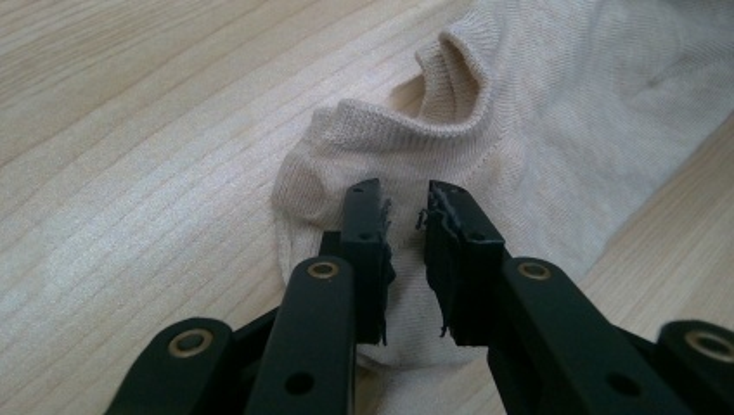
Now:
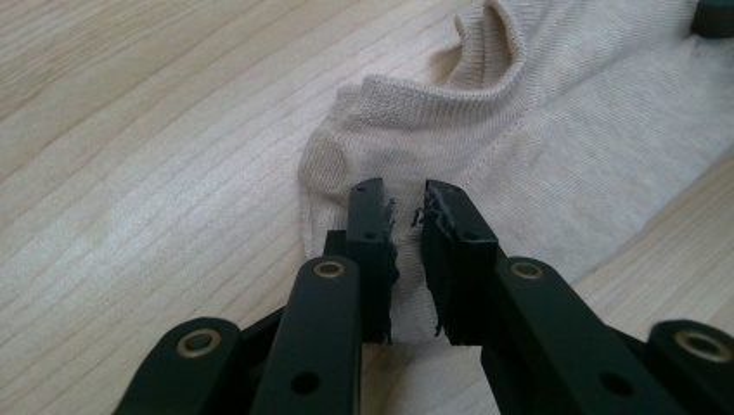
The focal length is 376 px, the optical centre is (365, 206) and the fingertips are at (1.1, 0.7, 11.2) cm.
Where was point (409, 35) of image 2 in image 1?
[370, 65]
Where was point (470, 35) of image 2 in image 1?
[431, 69]
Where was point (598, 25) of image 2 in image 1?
[557, 42]
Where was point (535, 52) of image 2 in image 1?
[502, 74]
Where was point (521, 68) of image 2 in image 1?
[491, 92]
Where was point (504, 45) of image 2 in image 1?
[468, 74]
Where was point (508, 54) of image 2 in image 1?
[473, 82]
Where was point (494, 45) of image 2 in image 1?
[459, 76]
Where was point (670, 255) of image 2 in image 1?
[624, 275]
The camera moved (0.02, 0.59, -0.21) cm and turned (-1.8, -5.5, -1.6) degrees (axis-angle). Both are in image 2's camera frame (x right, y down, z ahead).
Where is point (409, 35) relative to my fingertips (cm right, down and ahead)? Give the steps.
Same point in image 1: (370, 65)
Lens distortion: small, but the point shifts too little to triangulate reliably
Estimated depth ≈ 12.5 cm
Right of the camera = (x - centre x) × depth / focal length = (409 - 365) × 12.5 / 376 = 1.5 cm
Down from the camera = (y - centre y) × depth / focal length = (35 - 206) × 12.5 / 376 = -5.7 cm
Offset = (right, down, depth) - fingertips = (1.5, -5.7, 12.5) - (1.1, 0.7, 11.2) = (0.4, -6.4, 1.3) cm
Between the fingers? no
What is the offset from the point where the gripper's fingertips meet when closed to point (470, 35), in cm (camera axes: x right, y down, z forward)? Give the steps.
Same point in image 1: (431, 69)
Lens distortion: small
Corrected for the turn = (431, 69) rotated by (1.8, 5.5, 1.6) degrees = (474, 55)
Disparity in y = 55 - 35 = 20 px
Pixels from centre = 55 - 206 = -151 px
Depth = (focal length × move down - pixels from centre × move ahead) / disparity = (376 × 0.59 - (-151) × (-0.21)) / 20 = (221.84 - 31.71) / 20 = 190.13 / 20 = 9.5 cm
Right of the camera = (x - centre x) × depth / focal length = (470 - 365) × 9.5 / 376 = 2.7 cm
Down from the camera = (y - centre y) × depth / focal length = (35 - 206) × 9.5 / 376 = -4.3 cm
Offset = (right, down, depth) - fingertips = (2.7, -4.3, 9.5) - (1.1, 0.7, 11.2) = (1.6, -5.0, -1.7) cm
Between the fingers? no
